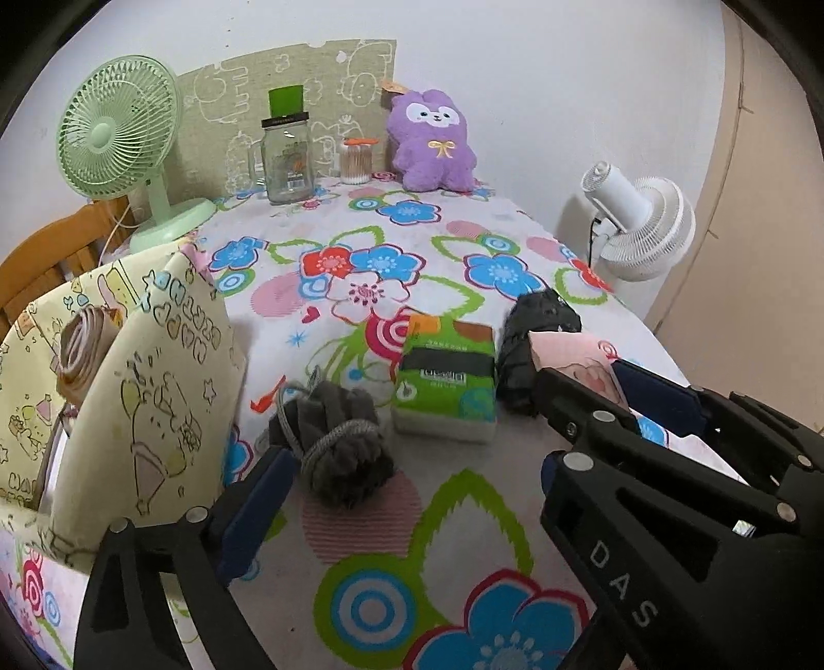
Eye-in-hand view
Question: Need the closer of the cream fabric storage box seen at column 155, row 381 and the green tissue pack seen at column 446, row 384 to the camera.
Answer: the cream fabric storage box

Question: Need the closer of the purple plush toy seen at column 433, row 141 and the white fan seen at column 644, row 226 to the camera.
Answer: the purple plush toy

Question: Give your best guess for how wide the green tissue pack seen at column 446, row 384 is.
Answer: approximately 0.053 m

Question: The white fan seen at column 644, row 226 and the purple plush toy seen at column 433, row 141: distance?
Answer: approximately 0.486 m

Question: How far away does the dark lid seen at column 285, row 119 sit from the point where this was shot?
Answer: approximately 0.319 m

